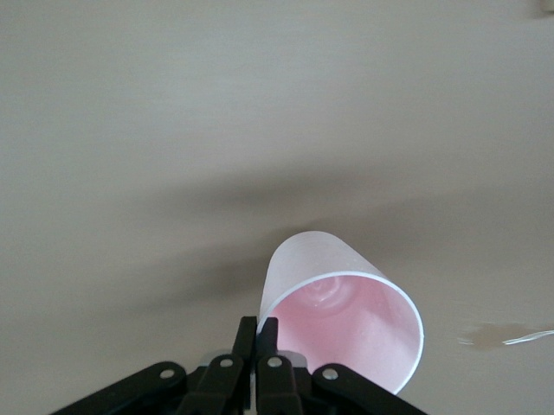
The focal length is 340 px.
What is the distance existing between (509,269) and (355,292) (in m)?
0.19

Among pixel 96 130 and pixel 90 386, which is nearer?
pixel 96 130

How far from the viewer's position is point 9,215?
27.0 centimetres

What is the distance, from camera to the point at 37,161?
26.1 centimetres

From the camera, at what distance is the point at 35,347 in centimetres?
30.0

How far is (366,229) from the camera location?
11.64 inches

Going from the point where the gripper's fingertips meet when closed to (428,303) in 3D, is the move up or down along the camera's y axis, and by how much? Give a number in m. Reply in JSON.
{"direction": "down", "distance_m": 0.026}

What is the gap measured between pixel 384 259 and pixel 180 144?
203mm

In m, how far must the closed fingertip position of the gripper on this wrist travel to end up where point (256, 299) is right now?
0.14

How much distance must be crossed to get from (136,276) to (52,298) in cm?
7.6

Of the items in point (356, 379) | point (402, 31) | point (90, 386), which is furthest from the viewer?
point (90, 386)

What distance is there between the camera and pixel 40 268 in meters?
0.28

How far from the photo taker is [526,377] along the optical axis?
0.35m

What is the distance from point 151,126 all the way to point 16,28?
112mm

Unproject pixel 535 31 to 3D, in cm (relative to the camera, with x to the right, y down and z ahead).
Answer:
(20.3, -14.3, 26.5)

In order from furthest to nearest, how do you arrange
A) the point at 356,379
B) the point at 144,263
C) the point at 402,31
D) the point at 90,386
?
the point at 90,386
the point at 144,263
the point at 402,31
the point at 356,379

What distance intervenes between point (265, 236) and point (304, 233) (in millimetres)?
43

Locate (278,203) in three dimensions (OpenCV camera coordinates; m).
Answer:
(-0.001, -0.006, 0.284)

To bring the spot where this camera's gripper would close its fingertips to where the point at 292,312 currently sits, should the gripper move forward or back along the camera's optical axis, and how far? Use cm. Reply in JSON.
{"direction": "forward", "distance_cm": 7.6}

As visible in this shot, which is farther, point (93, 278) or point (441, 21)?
point (93, 278)

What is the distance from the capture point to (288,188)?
281mm

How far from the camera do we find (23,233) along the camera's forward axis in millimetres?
274

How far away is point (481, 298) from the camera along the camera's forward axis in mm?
321

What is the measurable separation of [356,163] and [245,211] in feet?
0.33

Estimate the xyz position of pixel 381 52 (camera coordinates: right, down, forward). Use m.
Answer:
(0.079, -0.124, 0.261)

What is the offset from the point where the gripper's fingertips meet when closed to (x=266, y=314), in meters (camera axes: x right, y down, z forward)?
(0.004, -0.017, -0.016)

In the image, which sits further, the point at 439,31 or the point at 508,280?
the point at 508,280
